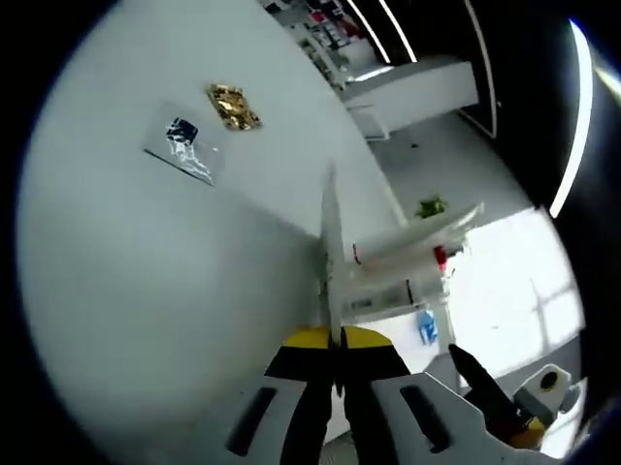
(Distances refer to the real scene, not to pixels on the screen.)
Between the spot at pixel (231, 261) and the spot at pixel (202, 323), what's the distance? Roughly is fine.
About 2 in
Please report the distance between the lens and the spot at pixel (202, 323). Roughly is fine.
About 4 in
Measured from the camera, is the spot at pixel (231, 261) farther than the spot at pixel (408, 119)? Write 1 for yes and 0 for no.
0
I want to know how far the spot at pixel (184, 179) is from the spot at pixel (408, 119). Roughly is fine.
About 116 in
